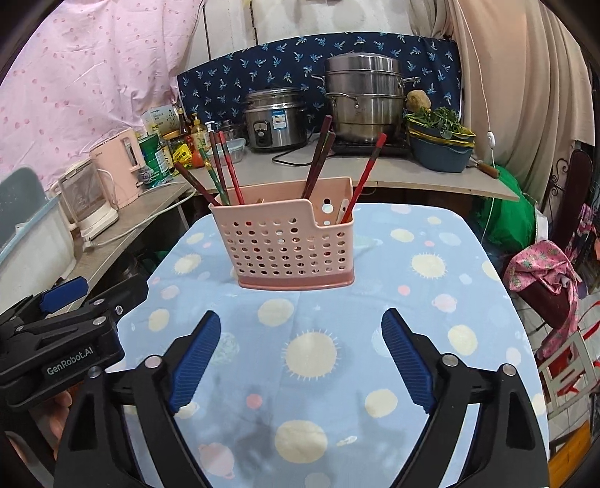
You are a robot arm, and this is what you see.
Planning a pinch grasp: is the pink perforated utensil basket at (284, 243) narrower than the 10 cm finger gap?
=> no
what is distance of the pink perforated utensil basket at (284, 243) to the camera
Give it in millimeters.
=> Around 299 mm.
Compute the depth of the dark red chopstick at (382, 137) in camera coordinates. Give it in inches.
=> 10.3 in.
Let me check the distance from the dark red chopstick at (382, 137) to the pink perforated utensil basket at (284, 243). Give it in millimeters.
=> Around 189 mm, point to point.
